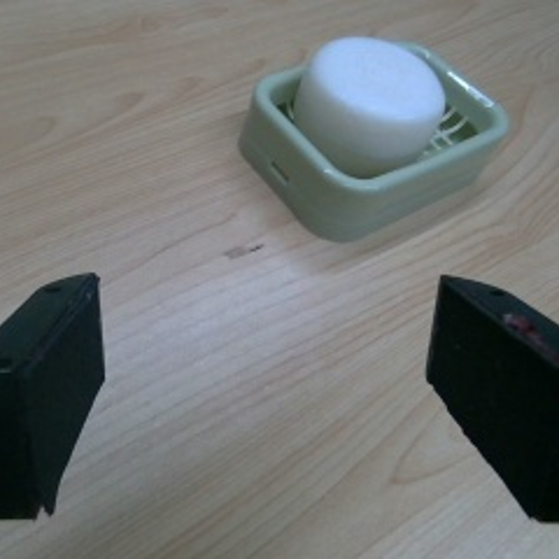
How wide must the gripper open to fit around the white round block? Give it in centimetres. Round it. Format: JSON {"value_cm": 6}
What's the spatial distance between the green soap dish at [329, 199] and the white round block at [366, 103]? Give it in centimetres. Round it. Format: JSON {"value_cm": 4}
